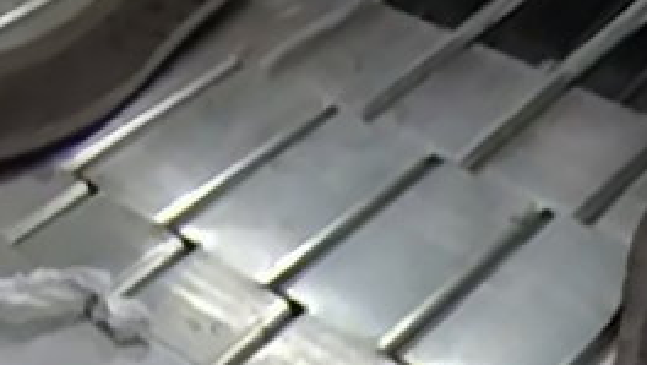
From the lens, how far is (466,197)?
2.217ft

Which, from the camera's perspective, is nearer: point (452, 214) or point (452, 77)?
point (452, 214)

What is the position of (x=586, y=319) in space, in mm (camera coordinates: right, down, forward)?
(114, 60, 600)

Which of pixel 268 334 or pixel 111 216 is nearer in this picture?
pixel 268 334

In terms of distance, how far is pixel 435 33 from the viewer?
792mm

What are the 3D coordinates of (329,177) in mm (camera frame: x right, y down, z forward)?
(3, -2, 673)

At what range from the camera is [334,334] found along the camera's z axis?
0.591 meters

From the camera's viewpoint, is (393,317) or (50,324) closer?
(50,324)

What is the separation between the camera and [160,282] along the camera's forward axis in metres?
0.611

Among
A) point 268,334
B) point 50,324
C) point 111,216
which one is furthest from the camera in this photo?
point 111,216

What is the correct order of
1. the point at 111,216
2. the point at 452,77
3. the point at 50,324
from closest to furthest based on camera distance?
1. the point at 50,324
2. the point at 111,216
3. the point at 452,77

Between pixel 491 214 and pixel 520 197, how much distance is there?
0.021m

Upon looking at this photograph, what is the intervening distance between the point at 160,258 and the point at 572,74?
27.1cm

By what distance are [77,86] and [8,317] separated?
0.769ft

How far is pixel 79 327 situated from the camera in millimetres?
528

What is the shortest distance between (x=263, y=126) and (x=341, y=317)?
147 millimetres

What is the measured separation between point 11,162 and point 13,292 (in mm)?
175

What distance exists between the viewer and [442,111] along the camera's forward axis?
72.8 centimetres

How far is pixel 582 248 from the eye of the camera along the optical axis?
0.645m

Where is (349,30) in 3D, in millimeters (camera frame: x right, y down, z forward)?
(15, -88, 798)

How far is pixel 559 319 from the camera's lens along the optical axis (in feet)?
1.970

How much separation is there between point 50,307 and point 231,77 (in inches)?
10.23

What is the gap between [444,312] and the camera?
60.7 cm
